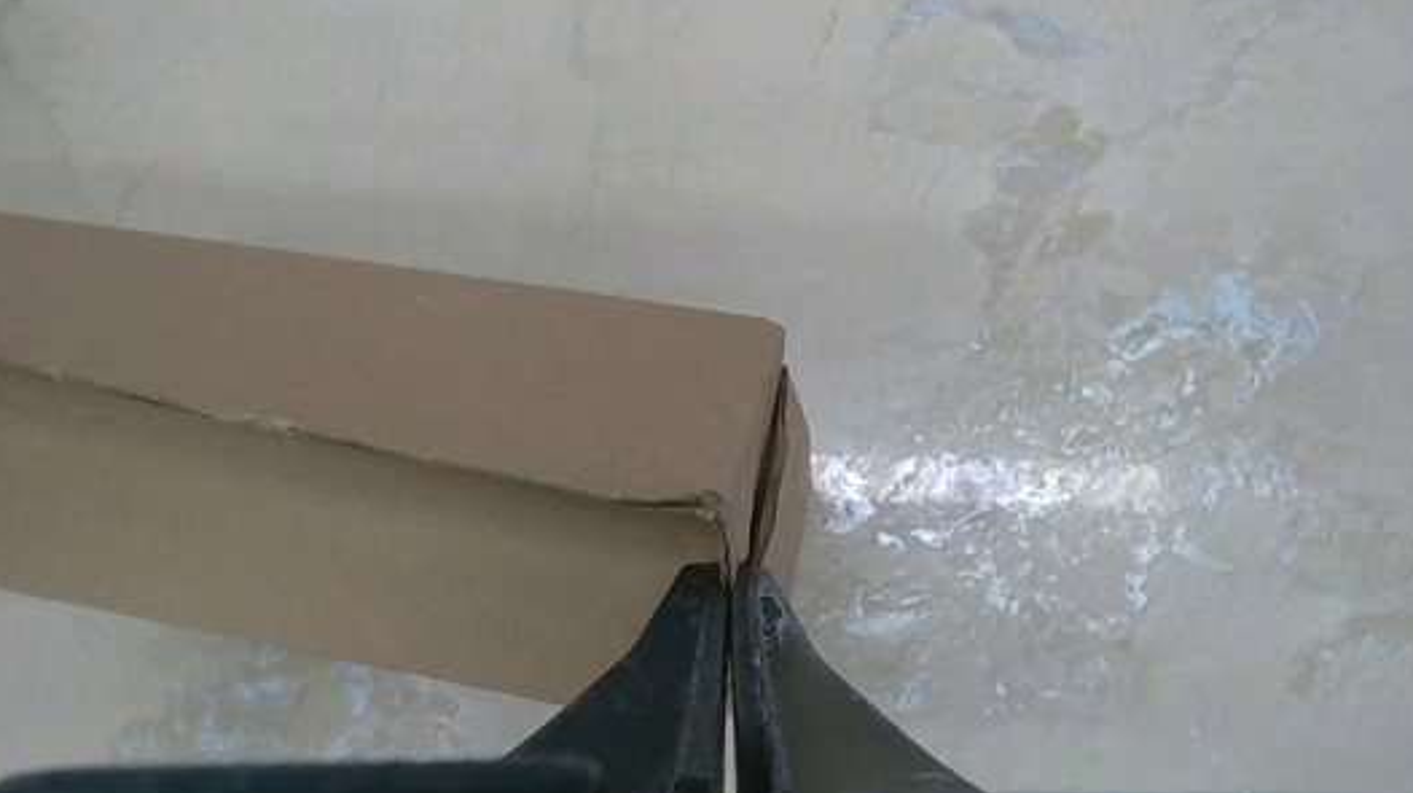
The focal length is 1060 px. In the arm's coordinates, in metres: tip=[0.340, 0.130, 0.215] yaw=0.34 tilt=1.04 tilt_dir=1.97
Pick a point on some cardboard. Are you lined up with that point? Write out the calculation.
Cardboard: pixel (433, 552)
Where the gripper would land, going straight down: (801, 616)
Offset right in the image ~ -0.050 m
Offset up in the image ~ 0.007 m
Image right, in the arm's axes = (cos(yaw), sin(yaw)) = (cos(0.34), sin(0.34)) = (0.943, 0.333)
Image up, in the arm's axes = (-sin(yaw), cos(yaw)) = (-0.333, 0.943)
Move = offset right * image right + offset up * image up = -0.050 * (0.943, 0.333) + 0.007 * (-0.333, 0.943) = (-0.049, -0.010) m
New position = tip + move = (0.340, 0.130) + (-0.049, -0.010) = (0.291, 0.120) m
Distance to move = sqrt((-0.049)**2 + (-0.010)**2) = 0.050 m
Lined up (within 0.02 m)? 0.050 >= 0.02, so no
